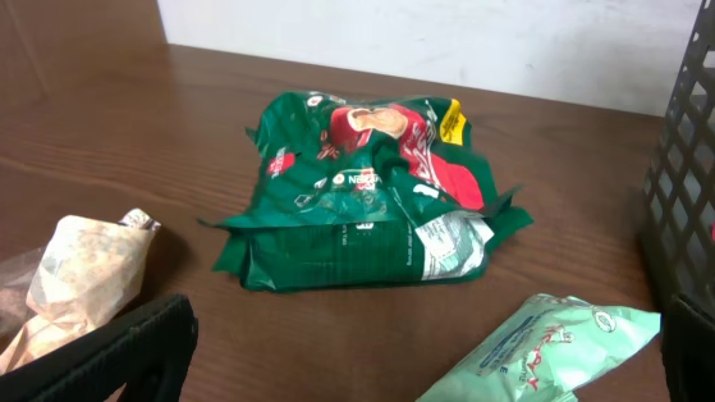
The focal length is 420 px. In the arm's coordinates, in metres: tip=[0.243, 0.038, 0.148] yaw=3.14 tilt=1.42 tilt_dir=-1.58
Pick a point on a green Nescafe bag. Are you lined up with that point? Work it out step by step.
Green Nescafe bag: pixel (376, 210)
Going straight down, the gripper lands: below the image
Error right in the image ≈ -0.006 m
Error up in the image ≈ 0.152 m
Image right, in the arm's axes = (cos(yaw), sin(yaw)) = (cos(3.14), sin(3.14)) = (-1.000, 0.002)
Image up, in the arm's axes = (-sin(yaw), cos(yaw)) = (-0.002, -1.000)
Move = error right × image right + error up × image up = -0.006 × (-1.000, 0.002) + 0.152 × (-0.002, -1.000) = (0.006, -0.152) m
New position = tip + move = (0.243, 0.038) + (0.006, -0.152) = (0.249, -0.114) m
Length of the move = √(0.006² + (-0.152)²) = 0.152 m
Lined up (within 0.02 m)? 0.152 ≥ 0.02, so no
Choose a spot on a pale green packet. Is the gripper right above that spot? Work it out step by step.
Pale green packet: pixel (564, 339)
Going straight down, the gripper lands: below the image
Error right in the image ≈ 0.095 m
Error up in the image ≈ 0.068 m
Image right, in the arm's axes = (cos(yaw), sin(yaw)) = (cos(3.14), sin(3.14)) = (-1.000, 0.002)
Image up, in the arm's axes = (-sin(yaw), cos(yaw)) = (-0.002, -1.000)
Move = error right × image right + error up × image up = 0.095 × (-1.000, 0.002) + 0.068 × (-0.002, -1.000) = (-0.095, -0.068) m
New position = tip + move = (0.243, 0.038) + (-0.095, -0.068) = (0.148, -0.030) m
Length of the move = √((-0.095)² + (-0.068)²) = 0.117 m
Lined up (within 0.02 m)? 0.117 ≥ 0.02, so no
